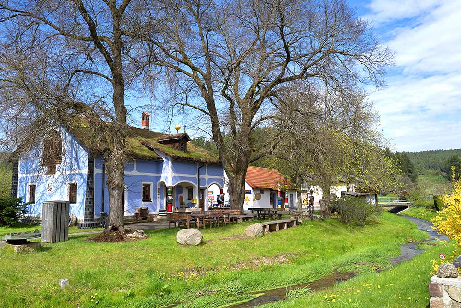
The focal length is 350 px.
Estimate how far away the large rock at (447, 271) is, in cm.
491.8
